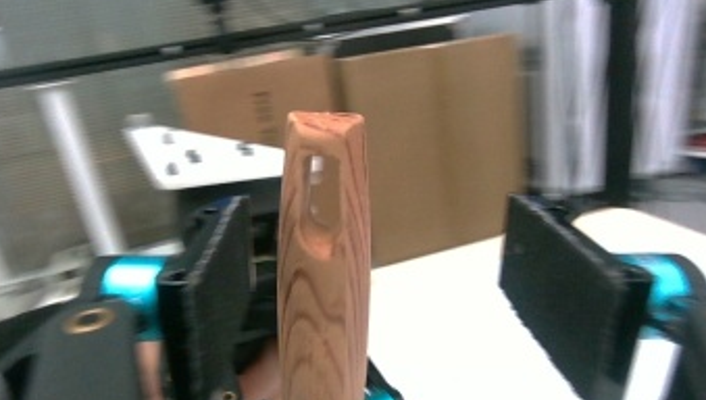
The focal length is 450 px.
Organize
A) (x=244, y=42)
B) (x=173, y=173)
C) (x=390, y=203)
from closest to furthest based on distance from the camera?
1. (x=173, y=173)
2. (x=244, y=42)
3. (x=390, y=203)

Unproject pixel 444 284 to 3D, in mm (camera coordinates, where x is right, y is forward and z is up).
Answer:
(112, 560, -104)

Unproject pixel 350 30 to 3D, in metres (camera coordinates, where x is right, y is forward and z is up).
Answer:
(-0.007, 1.132, 0.421)

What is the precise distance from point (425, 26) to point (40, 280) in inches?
90.03

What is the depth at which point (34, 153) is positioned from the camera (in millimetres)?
2277

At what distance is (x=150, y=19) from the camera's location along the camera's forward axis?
8.088ft

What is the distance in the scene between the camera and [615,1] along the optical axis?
124.7cm

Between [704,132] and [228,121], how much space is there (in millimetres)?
2479

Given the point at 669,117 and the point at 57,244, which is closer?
the point at 669,117

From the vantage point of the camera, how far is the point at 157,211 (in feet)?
8.75

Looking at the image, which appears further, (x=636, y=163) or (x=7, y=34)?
(x=7, y=34)

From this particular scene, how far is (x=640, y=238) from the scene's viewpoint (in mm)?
608

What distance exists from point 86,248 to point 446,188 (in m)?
1.66

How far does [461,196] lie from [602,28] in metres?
0.90

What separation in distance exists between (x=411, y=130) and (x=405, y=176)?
19.4 centimetres

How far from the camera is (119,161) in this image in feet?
8.33

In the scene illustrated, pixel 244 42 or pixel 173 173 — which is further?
pixel 244 42

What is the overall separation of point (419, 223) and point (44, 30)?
7.219 ft

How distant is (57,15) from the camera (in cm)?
233.1

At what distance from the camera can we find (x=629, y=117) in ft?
4.31

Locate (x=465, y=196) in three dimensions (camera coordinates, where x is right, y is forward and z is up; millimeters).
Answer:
(495, 2032, 13)

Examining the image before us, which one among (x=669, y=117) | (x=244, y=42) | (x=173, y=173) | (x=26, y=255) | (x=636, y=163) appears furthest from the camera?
(x=26, y=255)

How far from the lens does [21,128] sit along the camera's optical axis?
2236 millimetres
